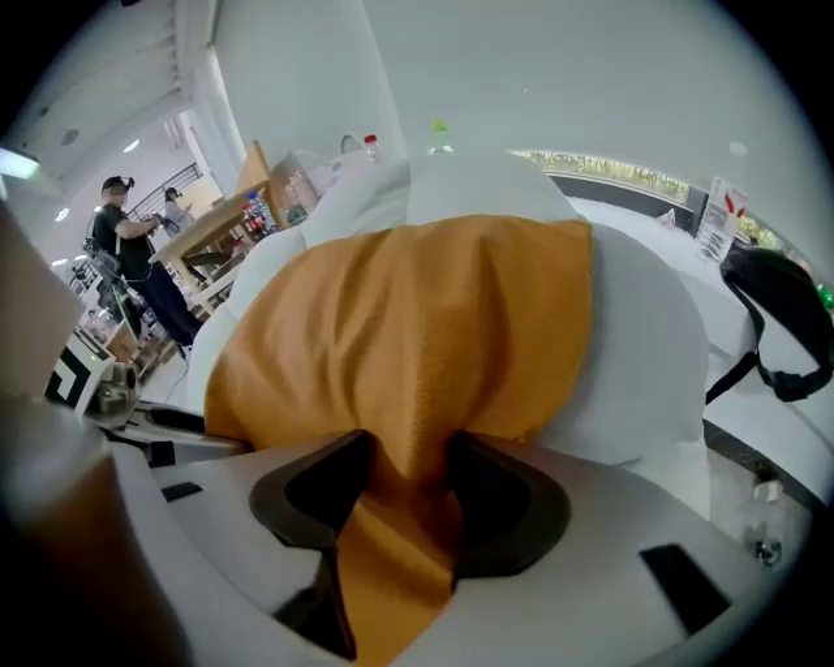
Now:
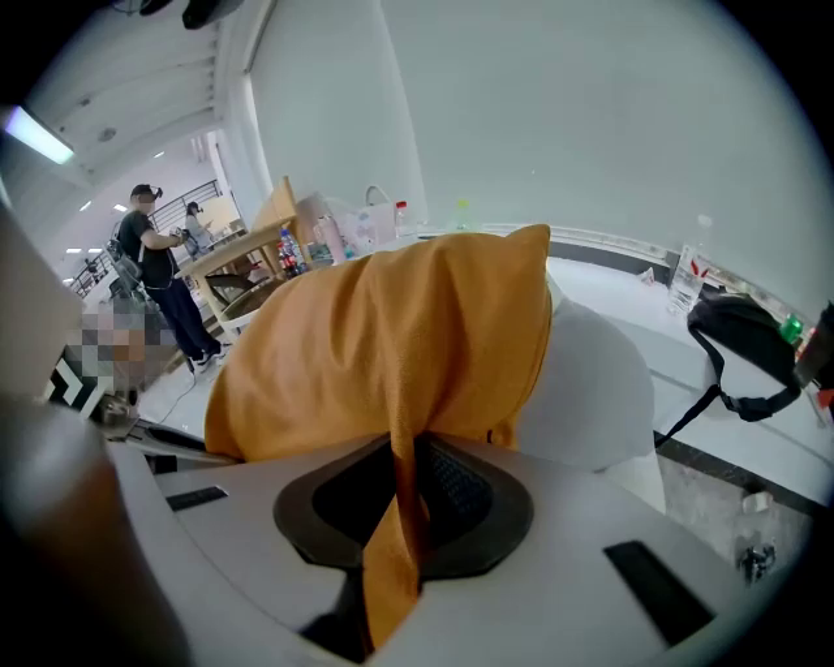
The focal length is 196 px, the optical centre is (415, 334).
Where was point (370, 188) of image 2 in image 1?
[345, 137]
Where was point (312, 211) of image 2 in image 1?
[285, 172]
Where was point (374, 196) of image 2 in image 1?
[349, 144]
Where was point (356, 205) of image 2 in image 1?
[328, 156]
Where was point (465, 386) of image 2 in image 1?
moved
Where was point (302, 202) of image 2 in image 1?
[278, 166]
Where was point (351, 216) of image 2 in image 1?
[323, 169]
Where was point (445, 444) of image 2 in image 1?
on the gripper
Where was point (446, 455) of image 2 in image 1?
on the gripper
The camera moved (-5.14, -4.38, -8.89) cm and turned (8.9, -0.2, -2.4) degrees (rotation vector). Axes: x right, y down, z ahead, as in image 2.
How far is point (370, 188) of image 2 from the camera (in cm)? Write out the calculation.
In image 1: (345, 137)
Lens distortion: too large to triangulate
Estimated depth ≈ 85.7 cm
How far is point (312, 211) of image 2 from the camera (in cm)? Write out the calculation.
In image 1: (285, 172)
Lens distortion: too large to triangulate
Estimated depth ≈ 123.8 cm
